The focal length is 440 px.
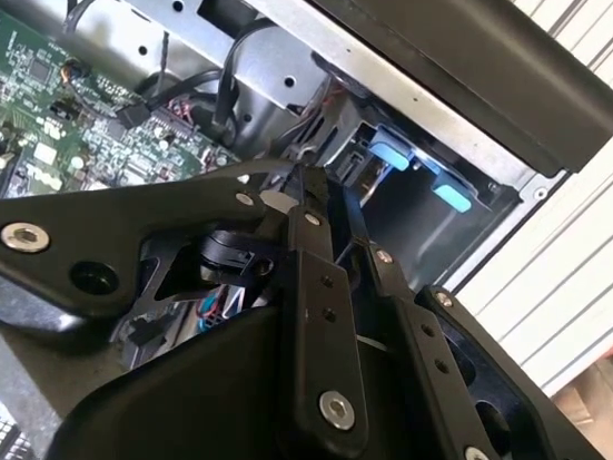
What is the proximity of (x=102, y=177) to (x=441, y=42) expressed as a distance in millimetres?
263

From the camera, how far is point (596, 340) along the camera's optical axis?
414 mm

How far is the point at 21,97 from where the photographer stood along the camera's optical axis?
292mm

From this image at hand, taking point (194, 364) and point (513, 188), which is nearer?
point (194, 364)

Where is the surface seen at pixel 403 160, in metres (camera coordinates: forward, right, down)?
(0.168, 0.037, -0.027)

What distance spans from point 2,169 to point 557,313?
463 mm

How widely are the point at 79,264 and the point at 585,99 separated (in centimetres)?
16.3

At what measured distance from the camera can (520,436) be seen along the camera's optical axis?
8.8cm

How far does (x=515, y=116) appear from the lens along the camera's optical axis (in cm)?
15.0

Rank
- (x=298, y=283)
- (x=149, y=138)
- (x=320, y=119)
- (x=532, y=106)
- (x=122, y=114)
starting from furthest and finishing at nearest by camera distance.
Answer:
(x=149, y=138) > (x=122, y=114) > (x=320, y=119) > (x=532, y=106) > (x=298, y=283)

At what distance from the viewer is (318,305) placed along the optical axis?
83mm

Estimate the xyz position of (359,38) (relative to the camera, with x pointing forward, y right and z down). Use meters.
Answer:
(0.140, 0.017, -0.062)

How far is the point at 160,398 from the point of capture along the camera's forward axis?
0.061 metres

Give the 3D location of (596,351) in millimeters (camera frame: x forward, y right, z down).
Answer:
(421, 277, 116)

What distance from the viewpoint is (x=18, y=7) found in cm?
27.8

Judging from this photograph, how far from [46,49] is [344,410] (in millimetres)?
312

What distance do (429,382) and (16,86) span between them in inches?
12.87

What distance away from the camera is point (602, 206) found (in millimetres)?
348

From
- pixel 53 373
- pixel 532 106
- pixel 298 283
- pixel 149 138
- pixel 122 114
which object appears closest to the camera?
pixel 53 373

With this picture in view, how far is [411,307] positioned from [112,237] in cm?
6.2

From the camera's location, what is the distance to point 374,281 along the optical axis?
111 mm

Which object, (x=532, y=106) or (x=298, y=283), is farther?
(x=532, y=106)

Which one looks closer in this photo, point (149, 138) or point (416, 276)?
point (416, 276)
